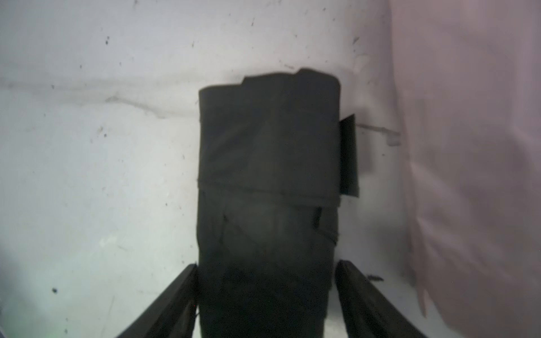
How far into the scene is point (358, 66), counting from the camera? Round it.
Approximately 10 centimeters
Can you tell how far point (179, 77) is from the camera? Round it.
Approximately 12 centimeters
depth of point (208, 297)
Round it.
Approximately 8 centimeters
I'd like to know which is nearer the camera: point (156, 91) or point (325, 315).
Point (325, 315)
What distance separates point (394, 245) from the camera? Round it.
Approximately 9 centimeters
